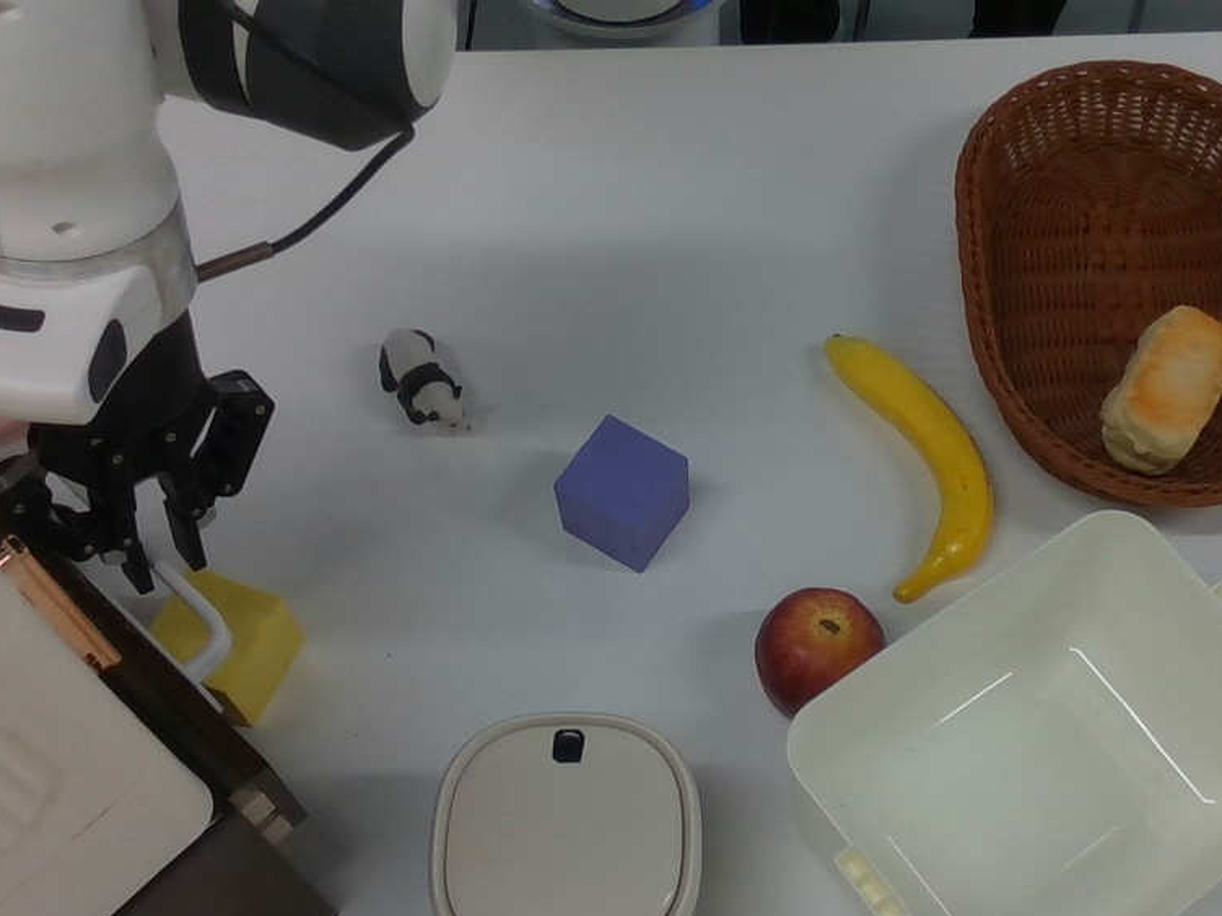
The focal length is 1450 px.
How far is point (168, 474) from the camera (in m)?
0.692
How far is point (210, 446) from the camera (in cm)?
72.7
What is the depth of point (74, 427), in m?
0.623
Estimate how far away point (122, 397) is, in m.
0.615
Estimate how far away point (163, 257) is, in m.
0.578
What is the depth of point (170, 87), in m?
0.584
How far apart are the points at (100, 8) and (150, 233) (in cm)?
9.2
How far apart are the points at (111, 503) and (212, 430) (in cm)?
6.6
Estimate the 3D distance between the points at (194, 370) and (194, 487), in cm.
8.1
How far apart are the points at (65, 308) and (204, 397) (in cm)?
12.8
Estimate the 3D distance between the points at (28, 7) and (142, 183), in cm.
8.5
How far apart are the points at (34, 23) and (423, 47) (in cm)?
14.1
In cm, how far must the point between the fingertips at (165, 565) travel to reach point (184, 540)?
2.1
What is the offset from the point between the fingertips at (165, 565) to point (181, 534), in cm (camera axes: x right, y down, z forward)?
1.3, -1.6, -1.1
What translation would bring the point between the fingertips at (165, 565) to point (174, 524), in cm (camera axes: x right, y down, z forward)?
0.8, -2.1, -0.8
